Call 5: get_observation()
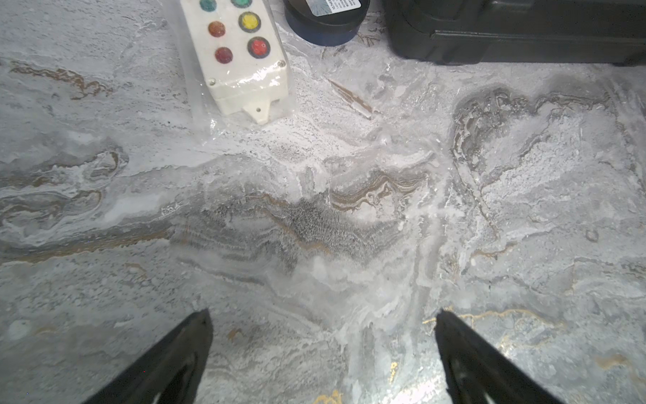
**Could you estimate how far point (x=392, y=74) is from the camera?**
22.4 cm

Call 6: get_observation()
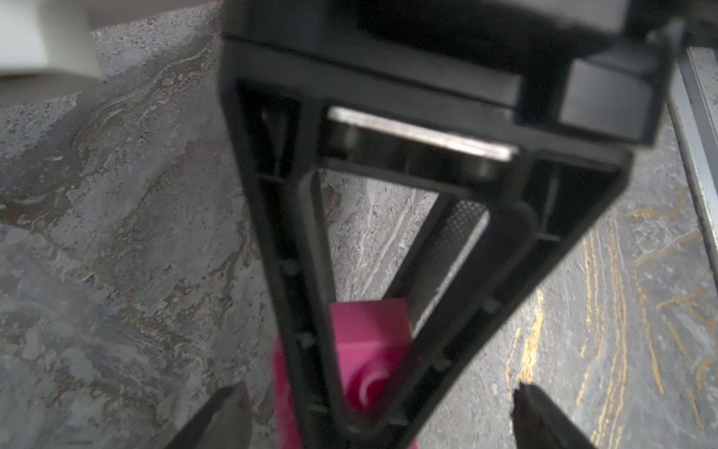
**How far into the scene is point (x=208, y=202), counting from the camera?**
20.3 cm

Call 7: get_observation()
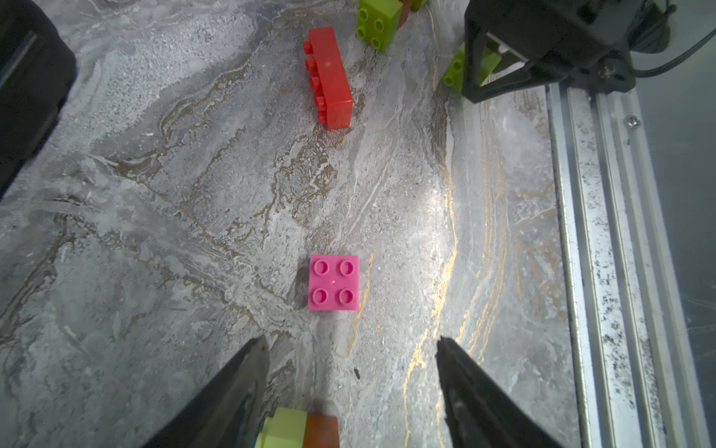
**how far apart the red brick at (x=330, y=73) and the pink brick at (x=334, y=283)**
13.3 cm

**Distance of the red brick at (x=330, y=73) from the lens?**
17.5 cm

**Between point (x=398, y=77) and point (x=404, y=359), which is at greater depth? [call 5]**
point (x=398, y=77)

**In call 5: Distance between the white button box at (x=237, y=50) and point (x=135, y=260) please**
14.9 cm

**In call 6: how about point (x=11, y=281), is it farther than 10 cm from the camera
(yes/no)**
yes

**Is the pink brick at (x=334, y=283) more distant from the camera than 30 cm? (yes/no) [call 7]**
no

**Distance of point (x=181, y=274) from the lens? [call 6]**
19.2 cm

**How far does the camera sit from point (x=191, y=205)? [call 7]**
17.4 cm

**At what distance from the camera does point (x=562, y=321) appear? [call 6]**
18.7 cm

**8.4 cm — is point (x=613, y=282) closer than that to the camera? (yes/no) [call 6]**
no

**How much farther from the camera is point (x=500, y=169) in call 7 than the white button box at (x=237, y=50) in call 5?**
4.4 cm

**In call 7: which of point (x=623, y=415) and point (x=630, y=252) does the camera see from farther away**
point (x=630, y=252)

